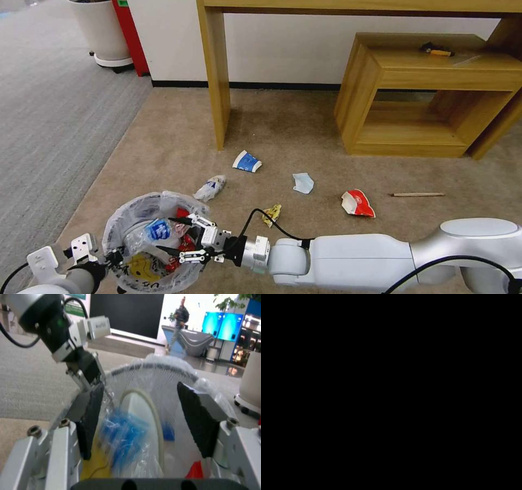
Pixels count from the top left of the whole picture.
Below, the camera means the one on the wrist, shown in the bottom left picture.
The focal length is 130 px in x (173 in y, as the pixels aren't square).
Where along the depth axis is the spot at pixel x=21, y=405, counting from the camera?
Somewhere near 78.1 centimeters.

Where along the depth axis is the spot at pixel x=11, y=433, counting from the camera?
Somewhere near 60.0 centimeters.

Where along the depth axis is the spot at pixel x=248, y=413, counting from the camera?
Somewhere near 139.8 centimeters.

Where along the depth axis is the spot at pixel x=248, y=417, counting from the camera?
Somewhere near 130.6 centimeters.

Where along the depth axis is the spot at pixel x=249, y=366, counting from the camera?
Somewhere near 133.1 centimeters.

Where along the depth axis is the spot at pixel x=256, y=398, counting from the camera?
Somewhere near 130.7 centimeters.

